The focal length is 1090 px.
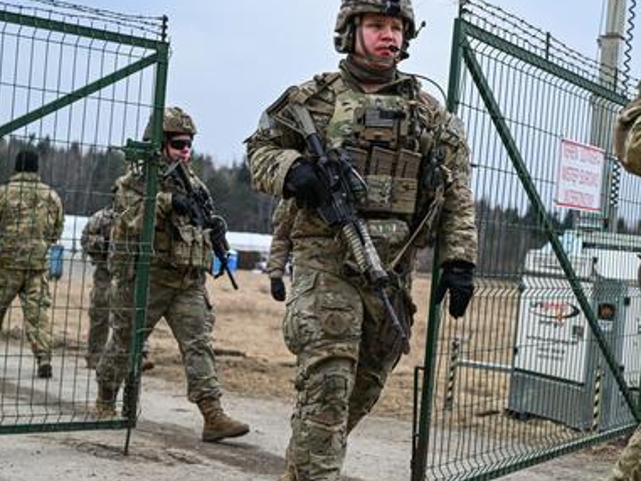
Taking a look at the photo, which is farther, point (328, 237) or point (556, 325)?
point (556, 325)

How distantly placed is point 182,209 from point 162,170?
269 mm

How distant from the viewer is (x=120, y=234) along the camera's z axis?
6.48m

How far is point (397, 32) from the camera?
437cm

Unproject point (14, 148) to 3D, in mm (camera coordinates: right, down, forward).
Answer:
(-1463, -439, 5246)

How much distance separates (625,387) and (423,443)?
230cm

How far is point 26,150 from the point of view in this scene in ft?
17.2

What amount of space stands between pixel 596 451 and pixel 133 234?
124 inches

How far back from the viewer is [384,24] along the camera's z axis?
4.33 meters

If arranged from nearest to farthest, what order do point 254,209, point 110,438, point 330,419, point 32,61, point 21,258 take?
point 330,419 < point 32,61 < point 110,438 < point 21,258 < point 254,209

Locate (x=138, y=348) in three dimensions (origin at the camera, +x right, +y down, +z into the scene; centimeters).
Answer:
(-96, 58, 581)

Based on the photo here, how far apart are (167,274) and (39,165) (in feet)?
4.53

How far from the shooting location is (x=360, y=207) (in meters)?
4.26

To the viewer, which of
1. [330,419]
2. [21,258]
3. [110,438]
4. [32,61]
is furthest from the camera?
[21,258]

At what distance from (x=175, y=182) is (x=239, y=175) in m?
38.5

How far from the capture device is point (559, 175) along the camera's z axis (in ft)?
18.6

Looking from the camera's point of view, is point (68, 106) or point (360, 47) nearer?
point (360, 47)

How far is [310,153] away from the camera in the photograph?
13.9 ft

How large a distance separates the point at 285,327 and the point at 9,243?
3938 mm

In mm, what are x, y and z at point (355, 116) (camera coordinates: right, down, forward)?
(140, -489, 4302)

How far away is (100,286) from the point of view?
8.58 m

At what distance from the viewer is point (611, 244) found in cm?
640

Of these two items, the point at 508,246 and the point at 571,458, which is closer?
the point at 508,246
